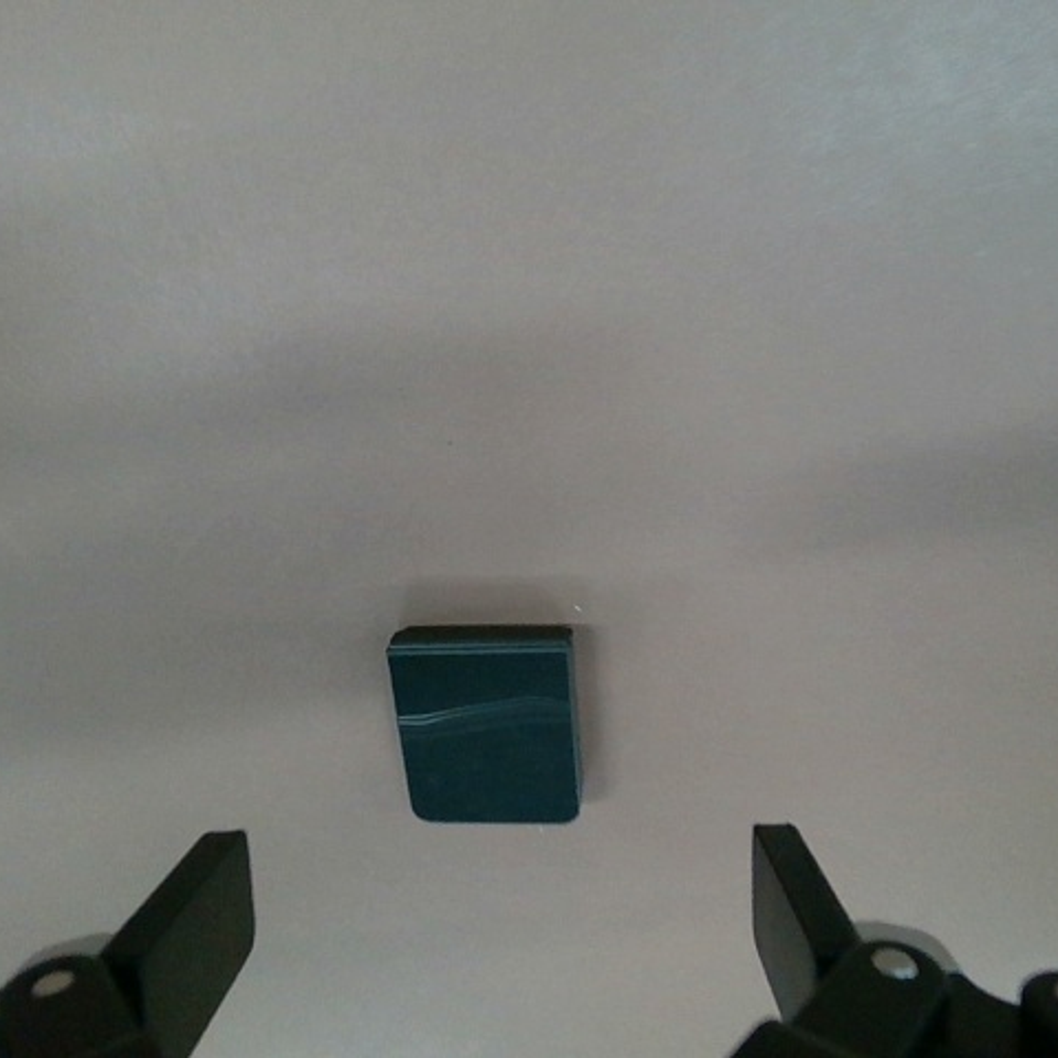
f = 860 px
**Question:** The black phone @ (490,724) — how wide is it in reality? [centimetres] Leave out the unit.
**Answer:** 7.2

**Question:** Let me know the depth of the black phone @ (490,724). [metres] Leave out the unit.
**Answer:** 0.331

